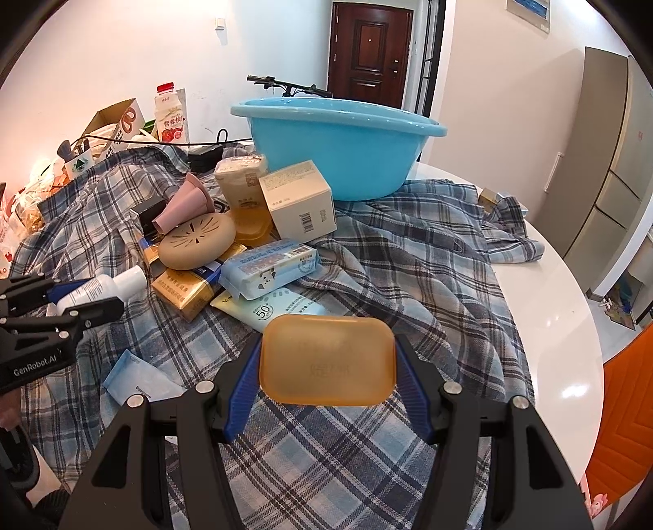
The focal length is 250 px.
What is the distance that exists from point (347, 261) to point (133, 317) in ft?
0.697

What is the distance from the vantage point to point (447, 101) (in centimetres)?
106.1

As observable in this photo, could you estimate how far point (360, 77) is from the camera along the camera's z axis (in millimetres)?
2957

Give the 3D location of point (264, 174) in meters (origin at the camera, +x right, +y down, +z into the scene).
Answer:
(-0.061, -0.099, 0.233)

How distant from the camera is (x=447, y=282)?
0.231m

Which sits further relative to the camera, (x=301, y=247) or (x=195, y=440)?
(x=301, y=247)

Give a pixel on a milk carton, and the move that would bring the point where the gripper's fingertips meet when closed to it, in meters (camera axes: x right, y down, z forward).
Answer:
[172, 116], offset (-0.330, -0.374, 0.256)

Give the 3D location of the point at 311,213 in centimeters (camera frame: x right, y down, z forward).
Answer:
(-1.3, -5.5, 22.5)

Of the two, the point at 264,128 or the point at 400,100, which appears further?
the point at 400,100

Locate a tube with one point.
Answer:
(278,310)

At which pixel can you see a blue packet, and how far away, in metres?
(135, 377), 0.125 metres

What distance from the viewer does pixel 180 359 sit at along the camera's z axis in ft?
0.538

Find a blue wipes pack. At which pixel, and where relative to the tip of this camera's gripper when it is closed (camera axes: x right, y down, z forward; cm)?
(269, 267), offset (-4.3, -4.1, 5.9)

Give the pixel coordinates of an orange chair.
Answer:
[625,408]

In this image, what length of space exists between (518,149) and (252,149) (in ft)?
5.327

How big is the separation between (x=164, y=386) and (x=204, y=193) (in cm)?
18.1

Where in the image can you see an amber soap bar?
(327, 359)

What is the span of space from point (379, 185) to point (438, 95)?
56.34 inches

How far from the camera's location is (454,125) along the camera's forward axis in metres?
1.154

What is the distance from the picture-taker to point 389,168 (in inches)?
10.73

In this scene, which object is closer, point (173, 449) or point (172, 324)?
point (173, 449)

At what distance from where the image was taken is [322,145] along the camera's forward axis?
0.232 metres

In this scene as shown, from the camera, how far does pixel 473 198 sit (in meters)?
0.354
